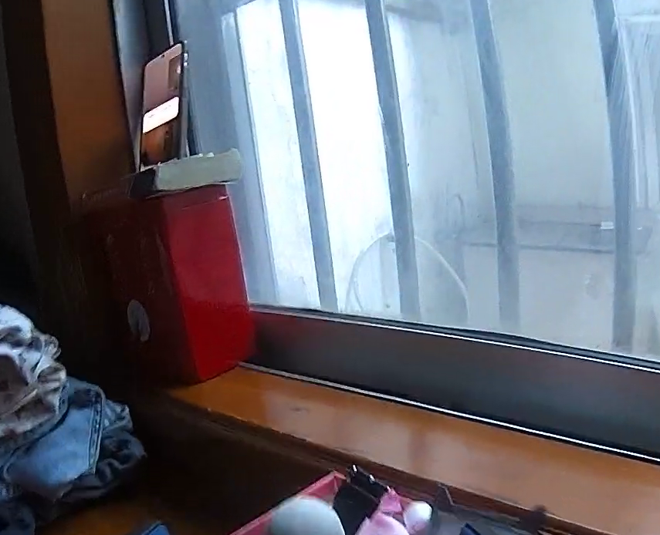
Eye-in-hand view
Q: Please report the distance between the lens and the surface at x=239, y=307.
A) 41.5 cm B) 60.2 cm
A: B
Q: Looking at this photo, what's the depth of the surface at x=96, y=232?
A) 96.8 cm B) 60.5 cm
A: B
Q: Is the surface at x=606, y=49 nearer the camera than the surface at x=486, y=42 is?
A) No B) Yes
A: B
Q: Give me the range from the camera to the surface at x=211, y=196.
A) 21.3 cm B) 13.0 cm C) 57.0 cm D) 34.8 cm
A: C
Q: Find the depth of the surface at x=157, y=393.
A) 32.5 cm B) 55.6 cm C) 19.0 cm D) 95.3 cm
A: B
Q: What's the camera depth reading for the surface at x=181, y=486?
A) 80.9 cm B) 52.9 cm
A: B
